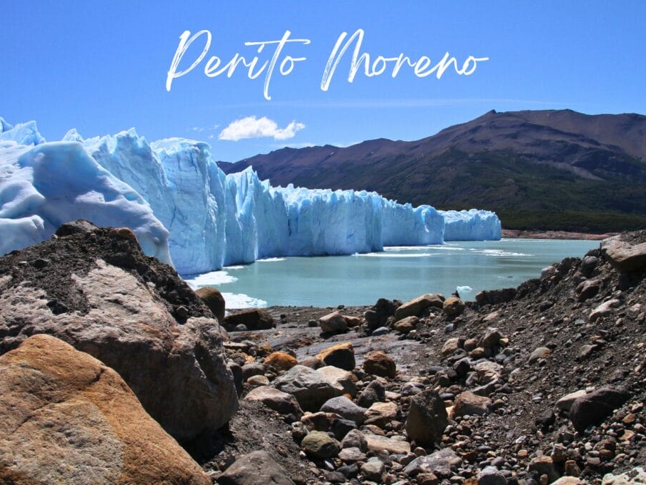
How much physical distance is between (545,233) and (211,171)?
175 feet

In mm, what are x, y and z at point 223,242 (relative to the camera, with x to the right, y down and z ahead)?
(-3764, 14, 22380)

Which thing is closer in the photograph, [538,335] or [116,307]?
[116,307]

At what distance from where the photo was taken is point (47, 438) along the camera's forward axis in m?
1.74

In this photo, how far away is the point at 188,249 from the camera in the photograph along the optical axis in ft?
62.0

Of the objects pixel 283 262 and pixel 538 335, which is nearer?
pixel 538 335

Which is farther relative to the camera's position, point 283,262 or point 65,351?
point 283,262

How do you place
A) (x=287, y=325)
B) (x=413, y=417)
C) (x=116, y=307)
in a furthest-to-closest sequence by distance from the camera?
1. (x=287, y=325)
2. (x=413, y=417)
3. (x=116, y=307)

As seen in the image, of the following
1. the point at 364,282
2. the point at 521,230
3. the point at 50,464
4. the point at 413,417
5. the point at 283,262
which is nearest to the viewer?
the point at 50,464

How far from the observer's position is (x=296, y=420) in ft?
11.3

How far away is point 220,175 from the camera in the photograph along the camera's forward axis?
74.7 feet

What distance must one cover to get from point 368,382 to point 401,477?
67.1 inches

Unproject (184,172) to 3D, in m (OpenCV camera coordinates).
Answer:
(-4.56, -2.32, 19.59)

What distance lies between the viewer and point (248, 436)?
2897 millimetres

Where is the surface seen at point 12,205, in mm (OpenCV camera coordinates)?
(-4757, -562, 9097)

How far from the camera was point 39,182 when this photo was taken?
10316mm

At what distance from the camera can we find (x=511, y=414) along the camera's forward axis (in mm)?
3775

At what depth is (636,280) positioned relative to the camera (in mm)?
4526

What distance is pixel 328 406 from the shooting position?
376cm

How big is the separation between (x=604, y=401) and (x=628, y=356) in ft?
1.85

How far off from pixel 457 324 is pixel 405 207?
38062 millimetres

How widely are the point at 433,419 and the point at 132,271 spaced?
1.99 metres

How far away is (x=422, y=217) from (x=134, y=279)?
4353cm
